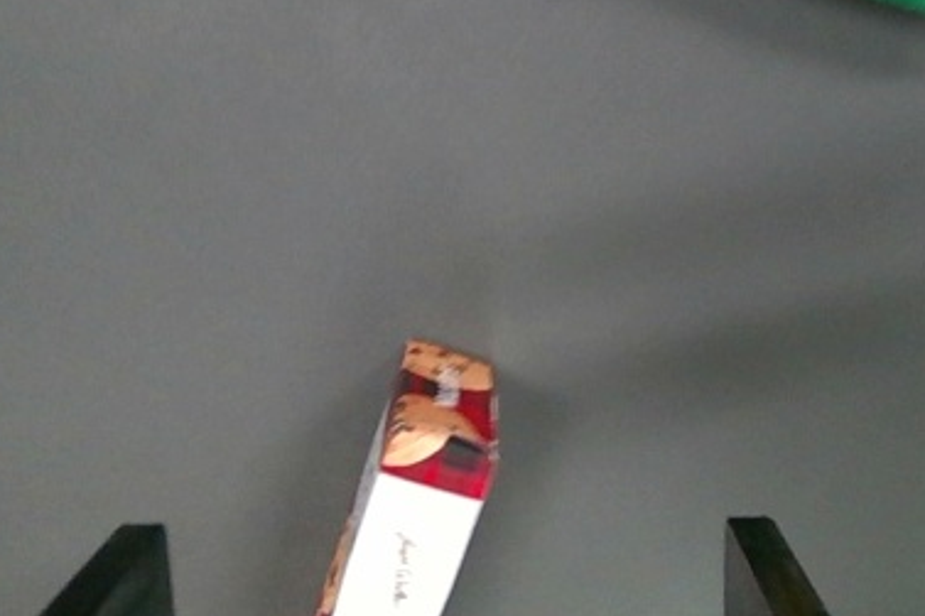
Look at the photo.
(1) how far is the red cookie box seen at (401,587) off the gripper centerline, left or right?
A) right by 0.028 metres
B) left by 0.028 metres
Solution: B
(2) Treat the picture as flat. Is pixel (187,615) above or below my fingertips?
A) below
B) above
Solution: A
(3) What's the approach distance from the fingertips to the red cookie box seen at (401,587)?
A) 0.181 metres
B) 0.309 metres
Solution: A
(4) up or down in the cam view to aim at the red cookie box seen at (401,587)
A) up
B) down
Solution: B
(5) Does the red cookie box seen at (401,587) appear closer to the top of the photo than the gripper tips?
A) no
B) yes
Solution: A
